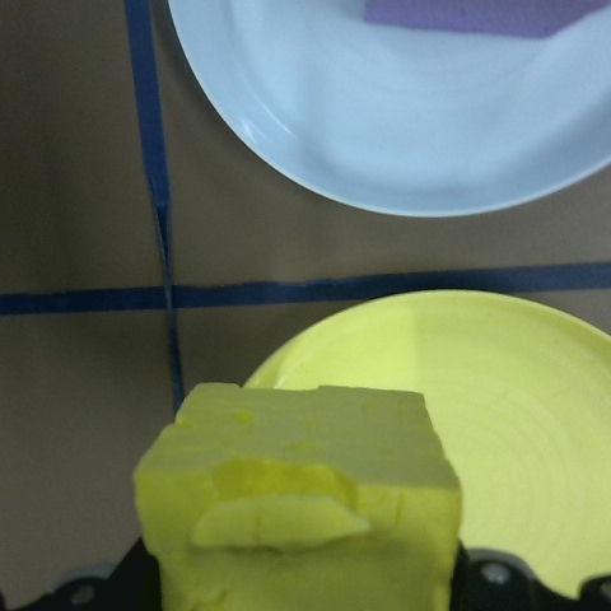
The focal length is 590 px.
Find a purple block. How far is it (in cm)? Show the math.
Pixel: (512, 18)
Endpoints: (364, 19), (579, 19)
Span in the image = 579 - 364 = 215 px
True span ≈ 7.3 cm
Depth = focal length * true span / span in the image = 590 * 7.3 / 215 = 20.0 cm
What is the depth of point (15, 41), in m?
0.239
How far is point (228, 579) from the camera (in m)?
0.121
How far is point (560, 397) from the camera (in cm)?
23.4
